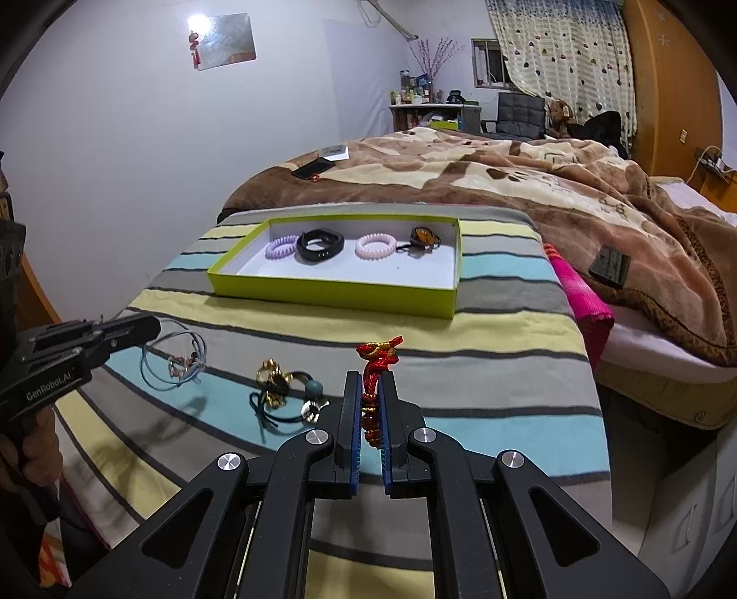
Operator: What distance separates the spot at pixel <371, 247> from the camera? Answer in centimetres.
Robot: 34.7 cm
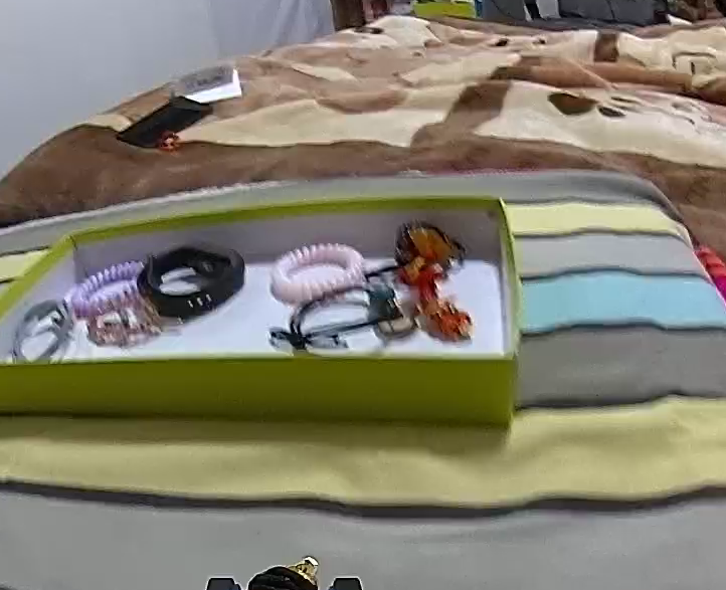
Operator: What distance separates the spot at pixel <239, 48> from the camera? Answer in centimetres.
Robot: 217.5 cm
